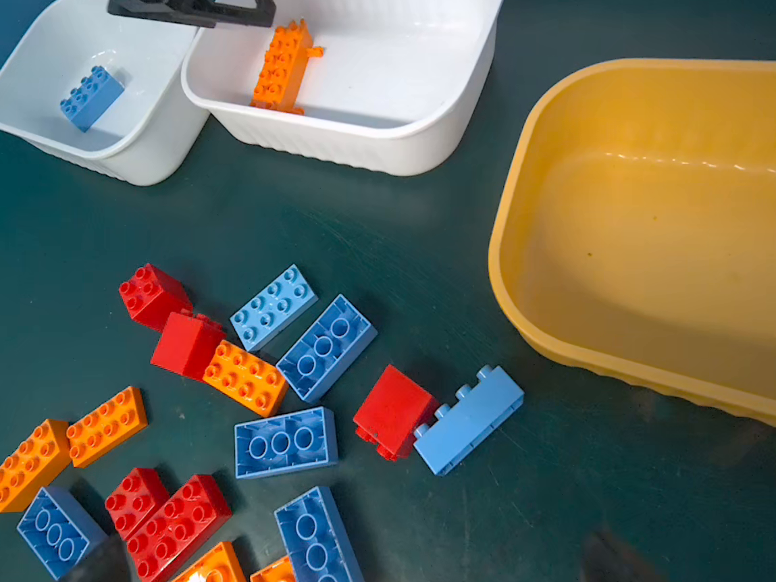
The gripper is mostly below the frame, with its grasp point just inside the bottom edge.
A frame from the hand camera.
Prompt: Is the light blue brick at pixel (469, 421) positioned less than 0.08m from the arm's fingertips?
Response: No

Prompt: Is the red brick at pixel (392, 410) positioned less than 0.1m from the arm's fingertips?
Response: No

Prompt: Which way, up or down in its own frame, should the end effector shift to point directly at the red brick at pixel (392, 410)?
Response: Down

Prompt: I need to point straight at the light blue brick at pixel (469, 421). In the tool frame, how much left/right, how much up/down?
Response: 0.071m to the right / 0.074m down

